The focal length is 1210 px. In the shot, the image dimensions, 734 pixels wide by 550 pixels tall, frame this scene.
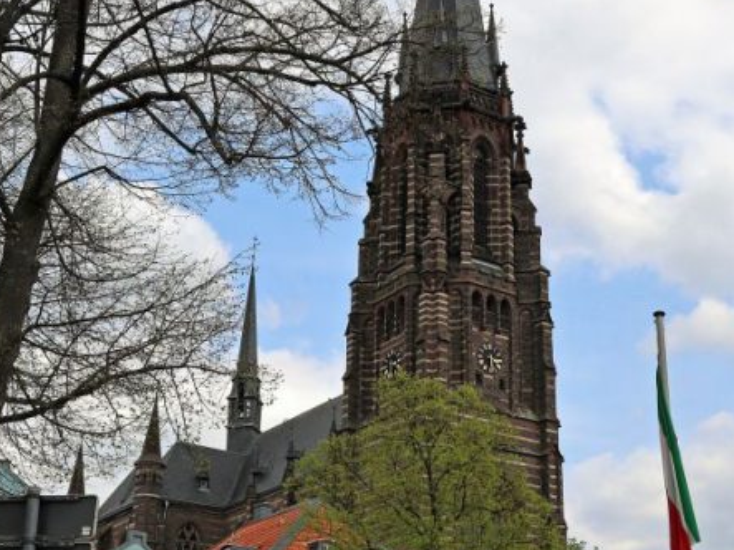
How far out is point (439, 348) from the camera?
73.1m

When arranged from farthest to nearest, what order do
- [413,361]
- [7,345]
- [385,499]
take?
[413,361] → [385,499] → [7,345]

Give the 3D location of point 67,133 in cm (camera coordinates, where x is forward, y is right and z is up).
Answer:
(1179, -288, 136)

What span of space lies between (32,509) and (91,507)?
1.79ft

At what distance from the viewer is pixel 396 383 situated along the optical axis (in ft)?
129

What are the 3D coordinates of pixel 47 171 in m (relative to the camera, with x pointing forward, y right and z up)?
(12.08, -3.15, 1.01)

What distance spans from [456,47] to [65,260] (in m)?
5.32

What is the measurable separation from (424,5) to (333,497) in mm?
24774

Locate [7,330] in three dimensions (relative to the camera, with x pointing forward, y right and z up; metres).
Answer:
(11.68, -3.44, -0.54)

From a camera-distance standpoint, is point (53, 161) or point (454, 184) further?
point (454, 184)

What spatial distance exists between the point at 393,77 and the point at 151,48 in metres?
2.35

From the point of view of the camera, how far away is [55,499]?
9.09 m

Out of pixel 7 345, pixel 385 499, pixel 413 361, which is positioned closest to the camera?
pixel 7 345

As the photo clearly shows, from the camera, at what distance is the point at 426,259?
250ft

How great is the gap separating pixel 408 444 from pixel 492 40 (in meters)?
24.5

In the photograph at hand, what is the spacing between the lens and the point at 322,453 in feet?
126

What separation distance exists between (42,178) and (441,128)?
4.41m

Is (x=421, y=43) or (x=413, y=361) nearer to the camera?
(x=421, y=43)

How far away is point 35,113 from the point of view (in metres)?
13.1

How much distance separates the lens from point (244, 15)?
12.0m

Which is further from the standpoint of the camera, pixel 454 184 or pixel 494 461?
pixel 454 184

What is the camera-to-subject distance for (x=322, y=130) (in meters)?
12.1

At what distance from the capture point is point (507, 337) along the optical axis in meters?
76.8
